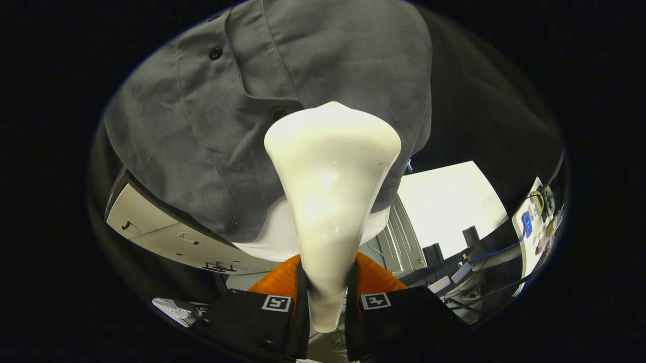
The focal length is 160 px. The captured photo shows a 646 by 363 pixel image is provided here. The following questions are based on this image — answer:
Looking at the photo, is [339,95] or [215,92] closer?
[215,92]

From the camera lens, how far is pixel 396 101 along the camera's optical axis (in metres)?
0.174

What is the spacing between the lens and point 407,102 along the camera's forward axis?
17.6 centimetres

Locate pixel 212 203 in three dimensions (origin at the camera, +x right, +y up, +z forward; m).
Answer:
(-0.176, -0.036, 0.201)

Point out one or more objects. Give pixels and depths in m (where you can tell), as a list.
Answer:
- cream-white garment steamer (330, 201): 0.108 m
- dark button (215, 53)
- grey button-up shirt (227, 126): 0.144 m
- grey panel (166, 232)

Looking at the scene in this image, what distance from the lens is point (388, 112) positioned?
0.603 feet

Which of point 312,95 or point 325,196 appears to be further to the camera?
point 312,95

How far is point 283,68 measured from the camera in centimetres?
12.4

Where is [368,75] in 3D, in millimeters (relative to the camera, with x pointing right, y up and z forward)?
(48, 143, 144)

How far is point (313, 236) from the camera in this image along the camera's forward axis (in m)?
0.108

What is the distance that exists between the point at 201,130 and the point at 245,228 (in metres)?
0.208

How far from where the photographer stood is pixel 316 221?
108 millimetres

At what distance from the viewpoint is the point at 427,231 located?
0.547 metres

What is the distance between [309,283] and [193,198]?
0.718 ft

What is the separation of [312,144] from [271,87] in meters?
0.102

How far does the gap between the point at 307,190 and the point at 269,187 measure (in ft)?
0.419

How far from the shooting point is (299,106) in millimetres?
153

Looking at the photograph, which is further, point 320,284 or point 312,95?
point 312,95
